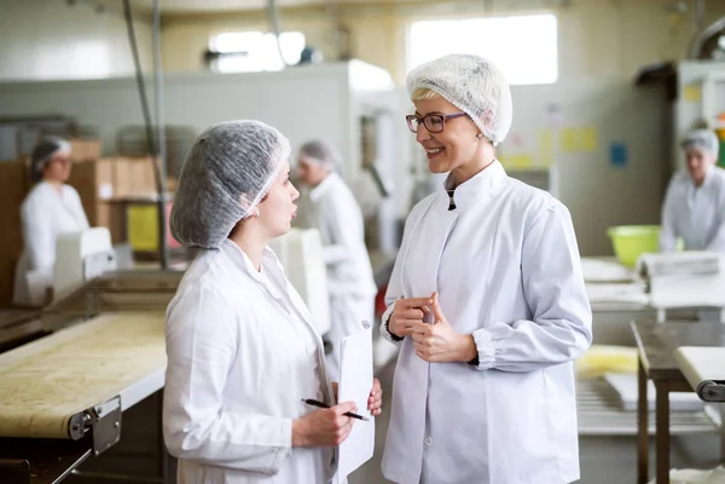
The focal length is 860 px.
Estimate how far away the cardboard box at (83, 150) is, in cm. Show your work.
Opposite edges: (71, 150), (101, 150)
Actual size ≈ 18.8 cm
Apparent size = 101 − 71 = 30 px
Distance = focal length × actual size ÷ apparent size = 860 × 18.8 ÷ 30 = 538.9 cm
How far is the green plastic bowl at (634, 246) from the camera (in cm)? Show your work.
Opposite edges: (606, 231), (659, 231)
Actual size ≈ 28.2 cm
Apparent size = 659 − 606 = 53 px
Distance = focal length × actual size ÷ apparent size = 860 × 28.2 ÷ 53 = 457.6 cm
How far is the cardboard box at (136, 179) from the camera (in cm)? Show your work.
Opposite edges: (112, 178), (154, 179)
Actual size ≈ 26.5 cm
Apparent size = √((154 − 112)² + (179 − 178)²) = 42 px
Distance = focal length × actual size ÷ apparent size = 860 × 26.5 ÷ 42 = 542.6 cm
